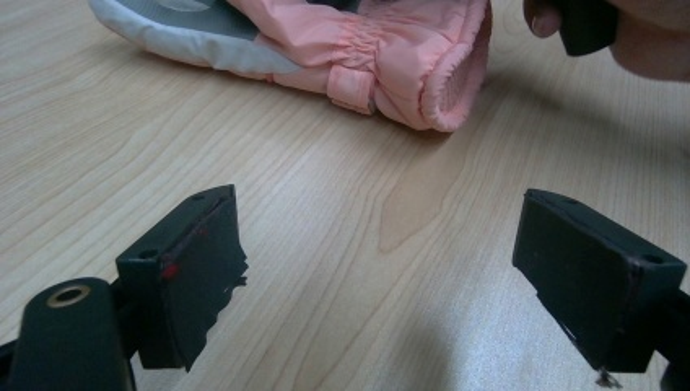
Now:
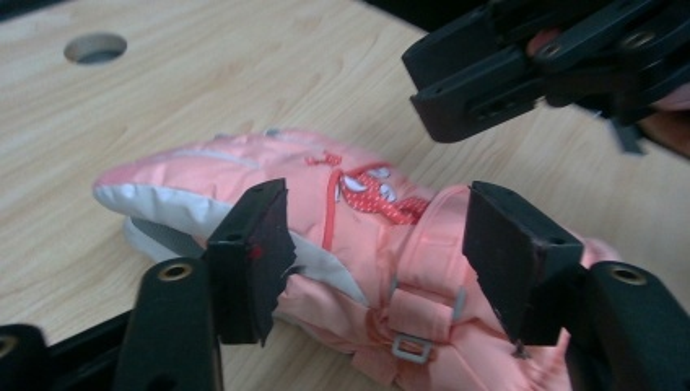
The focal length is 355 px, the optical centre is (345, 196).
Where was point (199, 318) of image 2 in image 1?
on the gripper
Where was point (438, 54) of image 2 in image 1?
moved
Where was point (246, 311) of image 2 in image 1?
on the gripper
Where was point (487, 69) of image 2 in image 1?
moved
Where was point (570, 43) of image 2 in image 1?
moved
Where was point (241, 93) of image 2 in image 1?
out of view
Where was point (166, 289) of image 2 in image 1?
on the gripper
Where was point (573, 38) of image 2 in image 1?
moved
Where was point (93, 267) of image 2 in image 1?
[60, 73]
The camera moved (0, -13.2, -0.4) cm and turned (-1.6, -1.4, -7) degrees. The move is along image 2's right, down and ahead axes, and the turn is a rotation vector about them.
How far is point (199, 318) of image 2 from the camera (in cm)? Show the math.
Same point in image 1: it moves with the camera, so can't triangulate
Estimated depth ~ 5.6 cm
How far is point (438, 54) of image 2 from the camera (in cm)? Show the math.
Same point in image 1: it moved, so can't triangulate
Estimated depth ~ 16.0 cm
